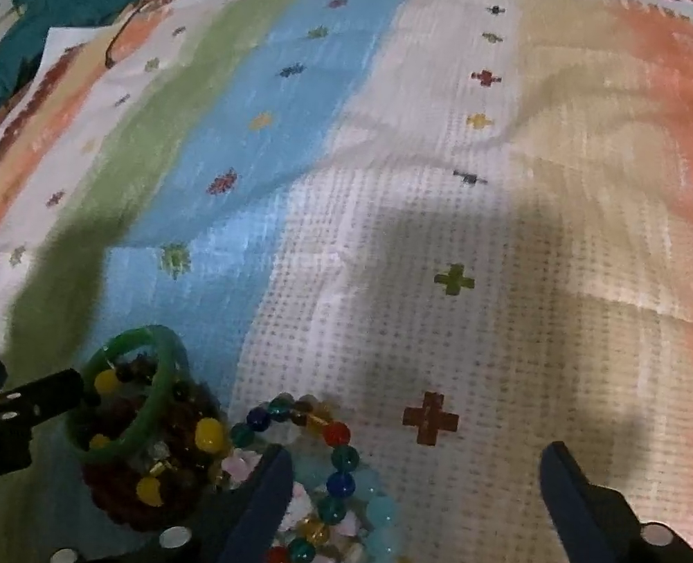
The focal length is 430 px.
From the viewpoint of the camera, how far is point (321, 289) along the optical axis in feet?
0.604

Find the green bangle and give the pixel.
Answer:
(165,372)

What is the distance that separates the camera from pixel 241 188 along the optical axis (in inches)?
9.26

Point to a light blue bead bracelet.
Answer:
(370, 559)

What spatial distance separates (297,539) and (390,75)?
10.67 inches

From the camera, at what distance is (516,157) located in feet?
0.653

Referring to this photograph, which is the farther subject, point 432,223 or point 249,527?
point 432,223

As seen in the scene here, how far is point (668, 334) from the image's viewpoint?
5.44 inches

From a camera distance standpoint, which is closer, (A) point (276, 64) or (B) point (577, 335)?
(B) point (577, 335)

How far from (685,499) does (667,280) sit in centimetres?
9.6

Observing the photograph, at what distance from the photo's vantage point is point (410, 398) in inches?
5.96

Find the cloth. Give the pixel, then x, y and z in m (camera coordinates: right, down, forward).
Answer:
(563, 240), at (0.093, -0.020, 0.169)

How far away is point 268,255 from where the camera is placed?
0.202 metres

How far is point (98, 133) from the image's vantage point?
33.3 centimetres

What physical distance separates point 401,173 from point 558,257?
0.086 metres

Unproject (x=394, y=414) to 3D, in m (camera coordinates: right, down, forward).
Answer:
(0.017, 0.049, 0.150)

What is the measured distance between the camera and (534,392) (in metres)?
0.142

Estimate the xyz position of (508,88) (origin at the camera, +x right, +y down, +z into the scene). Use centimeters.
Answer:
(9.6, -12.8, 24.0)

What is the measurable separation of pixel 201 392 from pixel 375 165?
13.8 cm

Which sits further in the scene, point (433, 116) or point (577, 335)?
point (433, 116)
